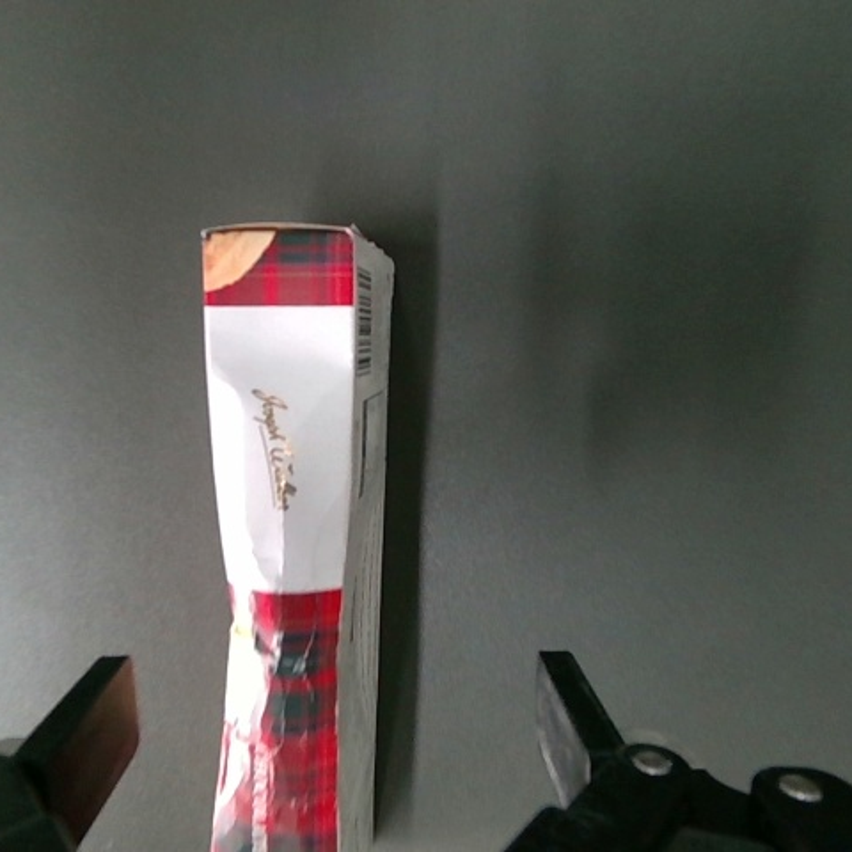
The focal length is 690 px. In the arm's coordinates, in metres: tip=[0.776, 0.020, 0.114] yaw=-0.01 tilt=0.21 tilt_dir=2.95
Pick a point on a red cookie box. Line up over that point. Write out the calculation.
Red cookie box: at (291, 533)
Where the gripper would land: (349, 625)
Offset right in the image ≈ -0.013 m
Offset up in the image ≈ 0.026 m
Image right, in the arm's axes = (cos(yaw), sin(yaw)) = (cos(-0.01), sin(-0.01)) = (1.000, -0.010)
Image up, in the arm's axes = (-sin(yaw), cos(yaw)) = (0.010, 1.000)
Move = offset right × image right + offset up × image up = -0.013 × (1.000, -0.010) + 0.026 × (0.010, 1.000) = (-0.013, 0.026) m
Target = tip + move = (0.776, 0.020) + (-0.013, 0.026) = (0.763, 0.046) m
Length of the move = √((-0.013)² + 0.026²) = 0.029 m
Lined up already (within 0.02 m)? 0.029 ≥ 0.02, so no
